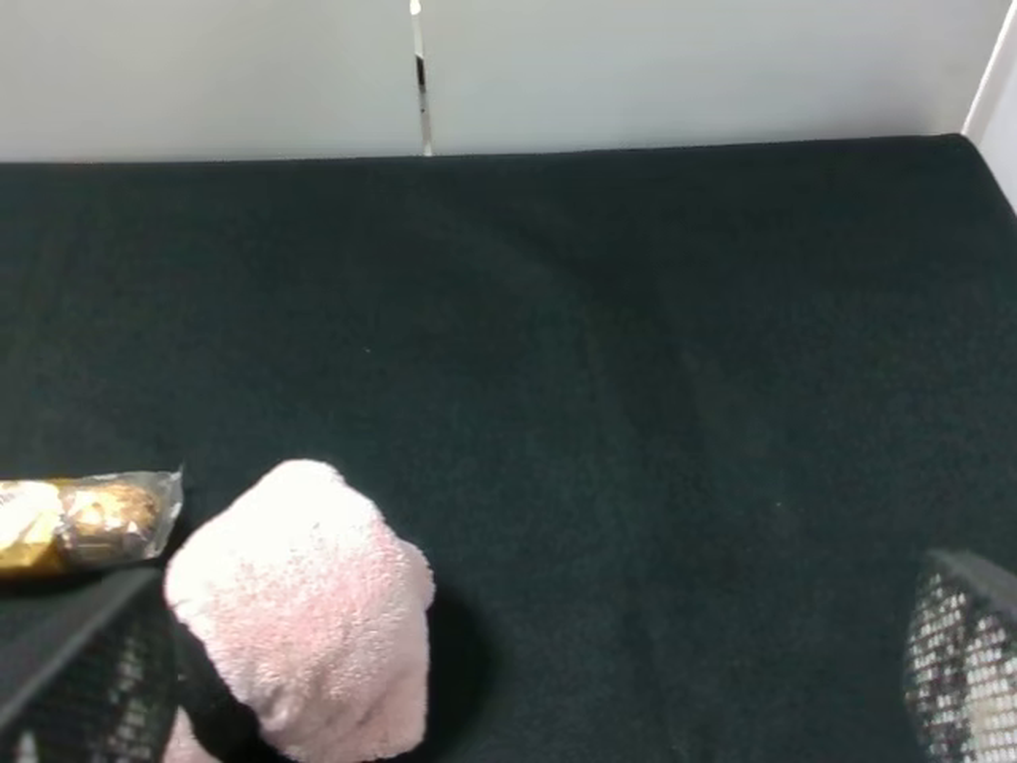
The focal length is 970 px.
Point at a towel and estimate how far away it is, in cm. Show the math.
Pixel: (302, 595)
Endpoints: (229, 690), (420, 552)
Size in pixels = √((420 − 229)² + (690 − 552)²) = 236 px
Physical size ≈ 9.1 cm
Distance = focal length × physical size ÷ size in pixels = 970 × 9.1 ÷ 236 = 37.4 cm
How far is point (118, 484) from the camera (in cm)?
44.1
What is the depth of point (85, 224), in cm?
60.6
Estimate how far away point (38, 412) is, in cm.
50.2
